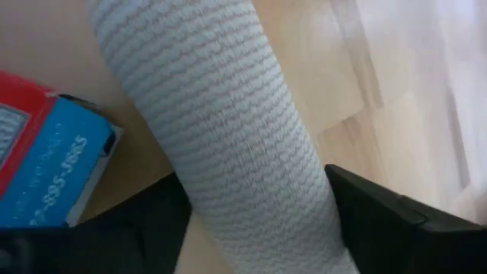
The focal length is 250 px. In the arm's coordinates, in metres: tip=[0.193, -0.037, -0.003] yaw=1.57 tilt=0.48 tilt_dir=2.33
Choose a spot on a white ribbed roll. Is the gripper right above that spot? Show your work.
White ribbed roll: at (227, 130)
Where the gripper would land: (266, 178)
Offset right in the picture ≈ -0.027 m
Offset up in the picture ≈ 0.022 m
Picture right, in the arm's axes = (cos(yaw), sin(yaw)) = (cos(1.57), sin(1.57)) = (0.001, 1.000)
Picture up, in the arm's axes = (-sin(yaw), cos(yaw)) = (-1.000, 0.001)
Move = offset right × picture right + offset up × picture up = -0.027 × (0.001, 1.000) + 0.022 × (-1.000, 0.001) = (-0.022, -0.027) m
Target = tip + move = (0.193, -0.037) + (-0.022, -0.027) = (0.171, -0.064) m
Distance to move = √((-0.022)² + (-0.027)²) = 0.035 m
Lined up (within 0.02 m)? 0.035 ≥ 0.02, so no
